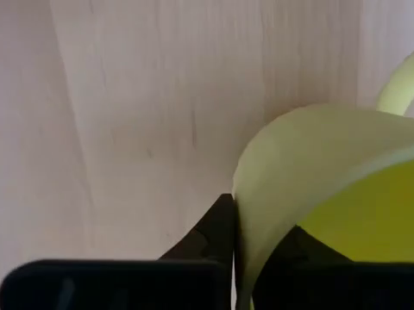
What's the depth of the spot at pixel (394, 79) in this frame, in mm? Return JSON. -> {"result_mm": 136}
please estimate depth for the spot at pixel (389, 66)
Use mm. Return JSON. -> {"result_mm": 136}
Compared with the spot at pixel (208, 152), is the spot at pixel (247, 239) closer to the camera? Return JSON. -> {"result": true}
More than 190 mm between the camera and the spot at pixel (225, 123)? Return JSON. -> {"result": false}
does the spot at pixel (138, 177) sit further than 100 mm away from the lens
Return JSON. -> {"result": true}
Estimate the distance from the camera to the spot at pixel (133, 90). Use mm. Return JSON. -> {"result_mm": 137}
